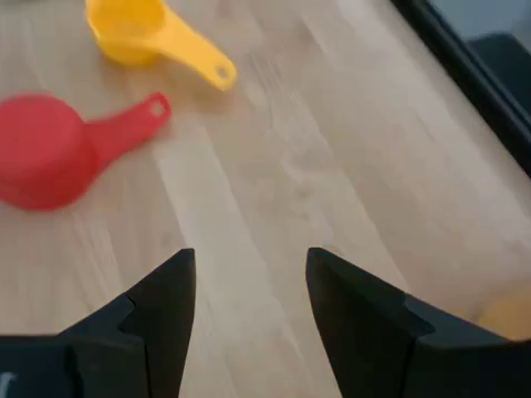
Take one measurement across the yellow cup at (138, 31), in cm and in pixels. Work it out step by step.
Actual size ≈ 10.9 cm
Opposite edges: (88, 19), (220, 52)
Size in pixels = √((220 − 88)² + (52 − 19)²) = 136 px
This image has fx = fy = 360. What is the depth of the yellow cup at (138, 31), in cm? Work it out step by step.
Depth = focal length × actual size ÷ size in pixels = 360 × 10.9 ÷ 136 = 28.9 cm
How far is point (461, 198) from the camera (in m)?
0.288
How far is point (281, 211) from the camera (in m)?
0.266
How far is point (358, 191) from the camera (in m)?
0.280
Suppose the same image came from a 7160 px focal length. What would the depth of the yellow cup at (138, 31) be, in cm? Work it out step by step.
Depth = focal length × actual size ÷ size in pixels = 7160 × 10.9 ÷ 136 = 573.9 cm
